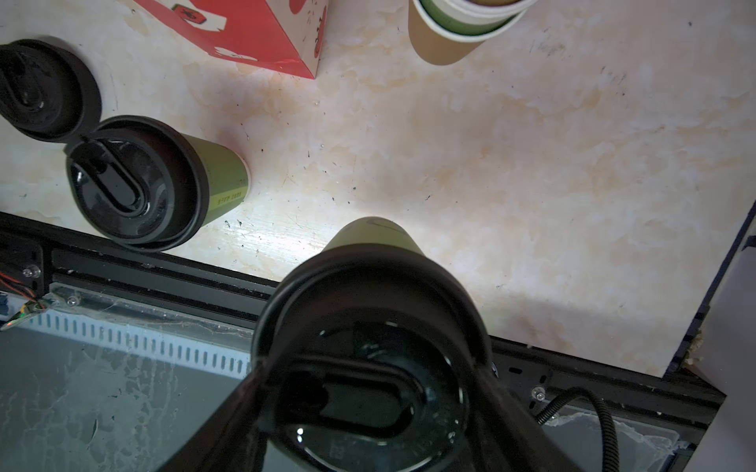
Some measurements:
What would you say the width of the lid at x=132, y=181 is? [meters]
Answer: About 0.075 meters.
